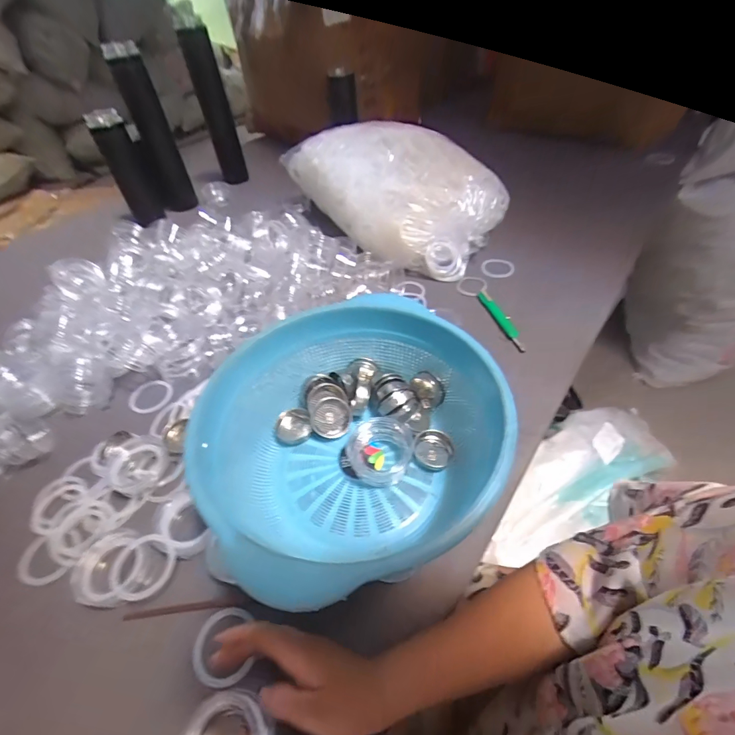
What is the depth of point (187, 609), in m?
0.377
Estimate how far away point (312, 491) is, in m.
0.346
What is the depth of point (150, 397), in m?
0.562
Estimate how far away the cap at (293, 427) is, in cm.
45.6
